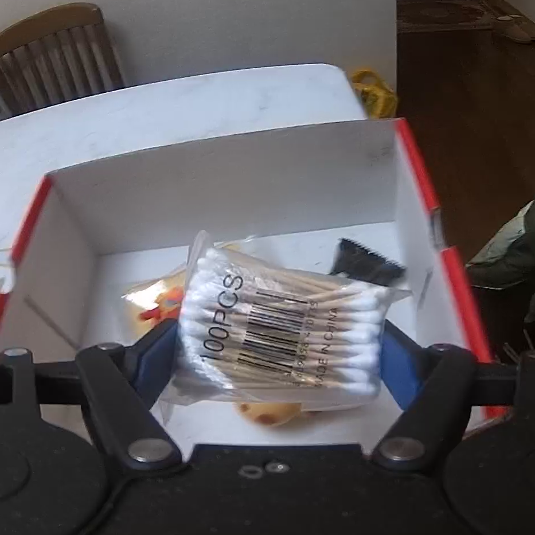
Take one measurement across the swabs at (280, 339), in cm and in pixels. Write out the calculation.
Real size ≈ 4.4 cm
Opposite edges: (267, 404), (295, 270)
Size in the image = √((295 - 267)² + (404 - 270)²) = 137 px
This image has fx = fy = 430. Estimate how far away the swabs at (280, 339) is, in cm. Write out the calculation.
Distance = focal length × real size / size in the image = 430 × 4.4 / 137 = 13.8 cm
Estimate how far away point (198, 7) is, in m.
1.13
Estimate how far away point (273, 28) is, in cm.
120.0
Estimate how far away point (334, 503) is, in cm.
4.6
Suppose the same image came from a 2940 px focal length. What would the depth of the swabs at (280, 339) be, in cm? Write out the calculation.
Distance = focal length × real size / size in the image = 2940 × 4.4 / 137 = 94.4 cm
